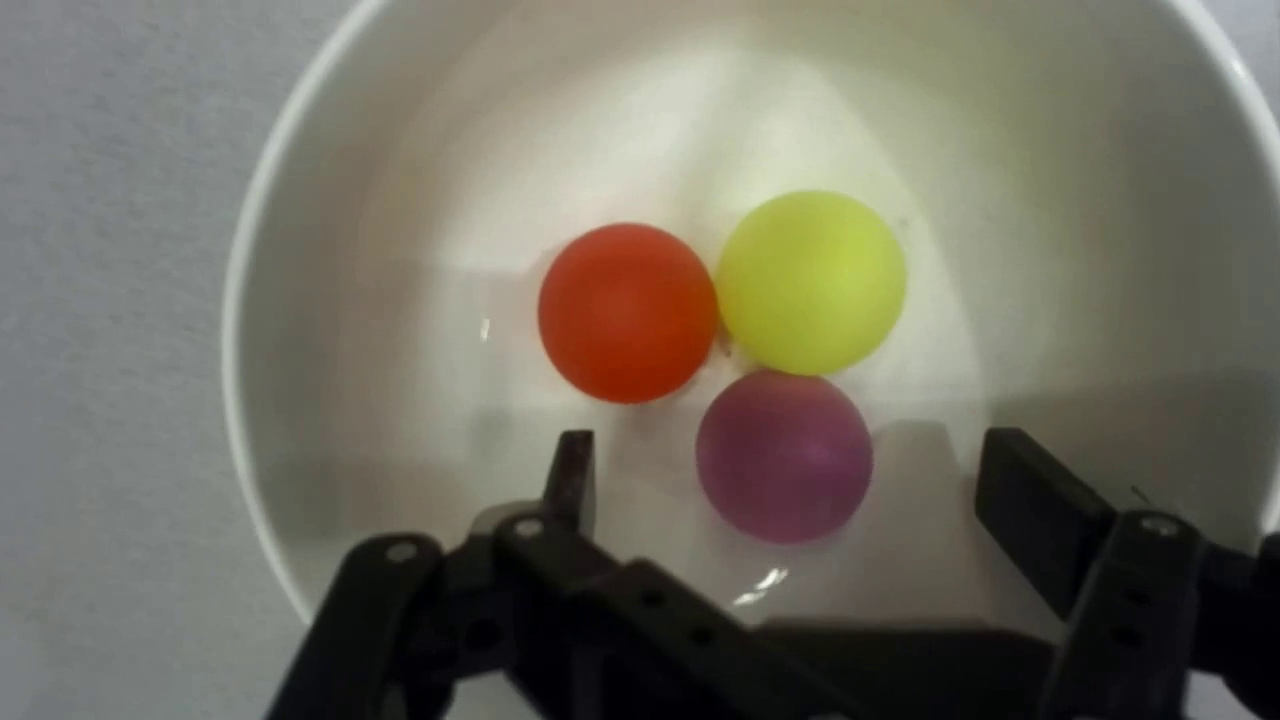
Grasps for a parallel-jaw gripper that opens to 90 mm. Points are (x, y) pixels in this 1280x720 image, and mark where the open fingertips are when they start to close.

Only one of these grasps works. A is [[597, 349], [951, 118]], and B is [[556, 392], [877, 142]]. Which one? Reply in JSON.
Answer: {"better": "B", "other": "finger_hits_object"}

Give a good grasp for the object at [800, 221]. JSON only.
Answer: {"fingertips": [[662, 481], [914, 179]]}

